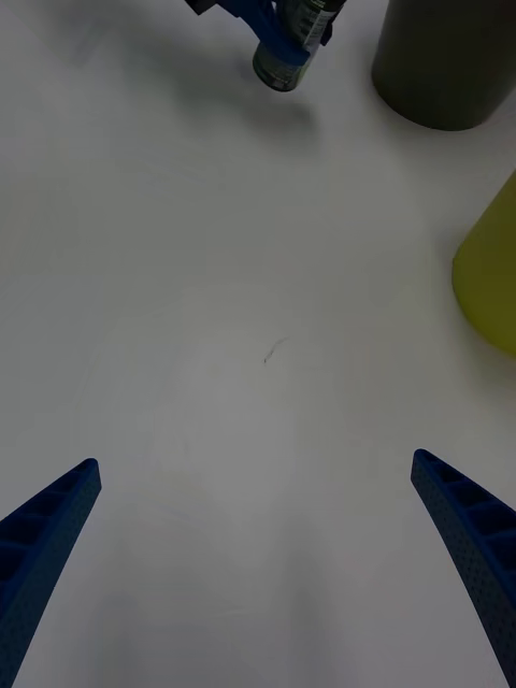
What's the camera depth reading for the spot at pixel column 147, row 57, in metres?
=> 0.456 m
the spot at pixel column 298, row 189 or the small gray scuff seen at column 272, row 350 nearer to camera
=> The small gray scuff seen at column 272, row 350
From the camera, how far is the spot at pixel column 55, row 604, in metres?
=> 0.262 m
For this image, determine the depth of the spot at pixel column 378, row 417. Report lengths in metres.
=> 0.341 m
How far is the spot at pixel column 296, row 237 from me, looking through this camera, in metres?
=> 0.399 m
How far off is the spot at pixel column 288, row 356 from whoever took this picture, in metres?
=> 0.351 m
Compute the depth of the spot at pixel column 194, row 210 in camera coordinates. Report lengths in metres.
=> 0.394 m
